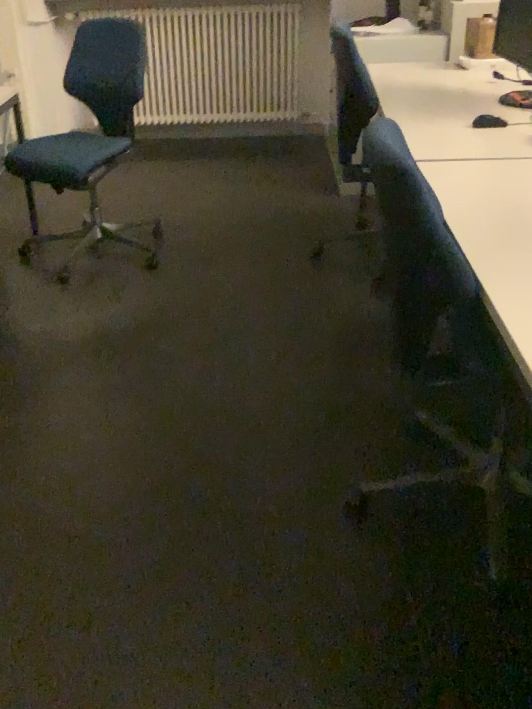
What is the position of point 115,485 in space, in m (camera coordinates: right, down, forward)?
(-0.42, 0.36, 2.19)

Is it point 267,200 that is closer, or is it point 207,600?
point 207,600

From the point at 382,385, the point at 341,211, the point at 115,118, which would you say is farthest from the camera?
the point at 341,211

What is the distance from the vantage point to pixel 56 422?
96.4 inches

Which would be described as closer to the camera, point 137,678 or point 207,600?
point 137,678

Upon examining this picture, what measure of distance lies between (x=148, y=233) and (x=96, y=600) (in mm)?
2214

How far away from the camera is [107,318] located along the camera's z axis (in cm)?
303

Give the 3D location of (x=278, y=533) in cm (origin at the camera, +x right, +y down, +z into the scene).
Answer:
(3, 45, 202)

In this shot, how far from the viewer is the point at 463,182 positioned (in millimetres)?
2130

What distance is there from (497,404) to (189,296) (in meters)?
1.48

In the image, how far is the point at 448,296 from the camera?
5.39 ft

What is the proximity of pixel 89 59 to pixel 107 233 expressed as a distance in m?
0.80

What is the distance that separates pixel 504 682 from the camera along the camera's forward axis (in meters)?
1.65

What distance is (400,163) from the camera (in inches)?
61.2

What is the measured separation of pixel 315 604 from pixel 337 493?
38 cm

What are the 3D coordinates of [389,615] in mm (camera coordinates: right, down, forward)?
(270, 572, 1793)

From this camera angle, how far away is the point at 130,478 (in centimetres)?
222

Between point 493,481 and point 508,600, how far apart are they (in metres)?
0.35

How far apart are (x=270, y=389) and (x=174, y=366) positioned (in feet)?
1.19

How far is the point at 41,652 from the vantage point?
5.62ft

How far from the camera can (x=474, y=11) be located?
3594 mm

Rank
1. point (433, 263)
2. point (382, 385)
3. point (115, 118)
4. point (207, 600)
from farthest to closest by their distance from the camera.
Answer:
point (115, 118) → point (382, 385) → point (207, 600) → point (433, 263)

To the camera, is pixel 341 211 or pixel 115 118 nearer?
pixel 115 118
